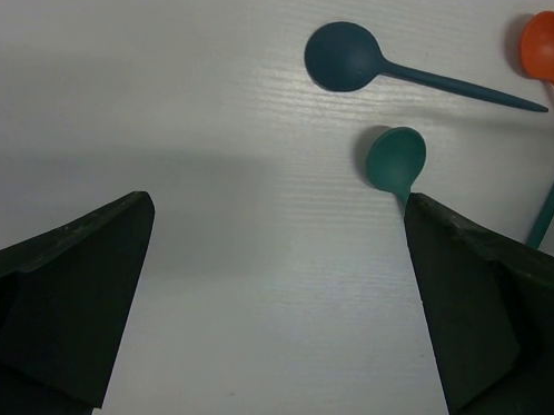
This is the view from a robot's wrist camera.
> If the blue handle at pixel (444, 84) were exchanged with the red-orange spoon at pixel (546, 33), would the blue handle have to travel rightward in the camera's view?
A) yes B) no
A
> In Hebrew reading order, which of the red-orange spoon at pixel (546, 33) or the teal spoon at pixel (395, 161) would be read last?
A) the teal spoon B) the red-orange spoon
A
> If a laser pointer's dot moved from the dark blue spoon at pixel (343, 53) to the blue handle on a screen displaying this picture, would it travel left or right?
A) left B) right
B
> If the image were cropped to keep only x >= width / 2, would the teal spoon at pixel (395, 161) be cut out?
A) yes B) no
B
